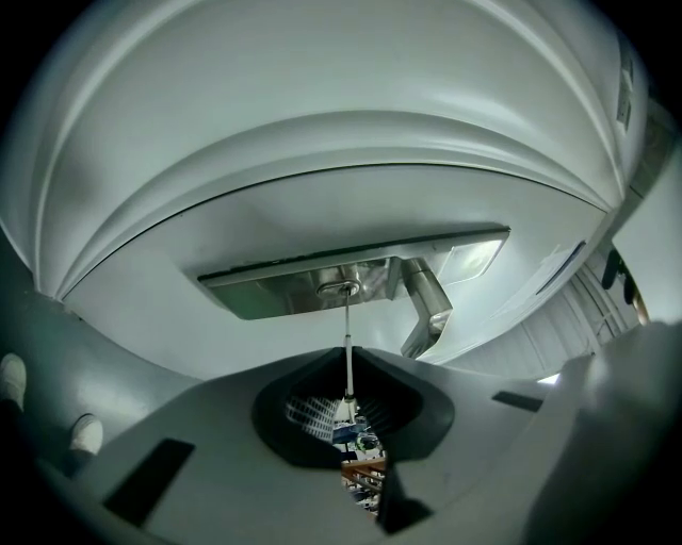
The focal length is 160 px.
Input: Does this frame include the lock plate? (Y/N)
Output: Y
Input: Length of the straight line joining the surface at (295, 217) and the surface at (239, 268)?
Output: 70 millimetres
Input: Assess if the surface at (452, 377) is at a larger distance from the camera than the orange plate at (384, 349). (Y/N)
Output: This image doesn't seem to have an orange plate in it.
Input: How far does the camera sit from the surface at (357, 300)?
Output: 159 millimetres
